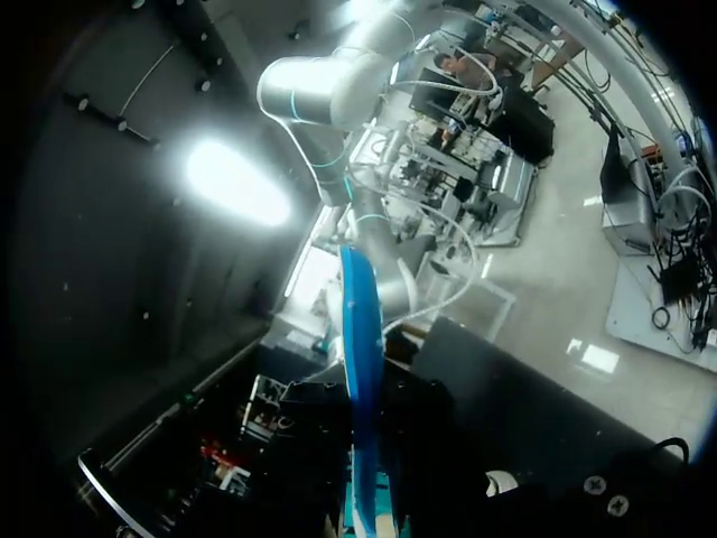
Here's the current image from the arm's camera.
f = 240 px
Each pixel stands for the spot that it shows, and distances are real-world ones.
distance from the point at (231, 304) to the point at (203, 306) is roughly 0.90 m
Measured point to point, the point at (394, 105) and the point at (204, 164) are 4.42 m apart.
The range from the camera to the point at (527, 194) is 1.44 m.
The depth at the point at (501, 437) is 0.24 m.
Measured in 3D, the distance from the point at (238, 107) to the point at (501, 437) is 3.26 m.
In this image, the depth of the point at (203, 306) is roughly 3.27 m.
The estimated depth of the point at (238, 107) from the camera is 1.94 m.
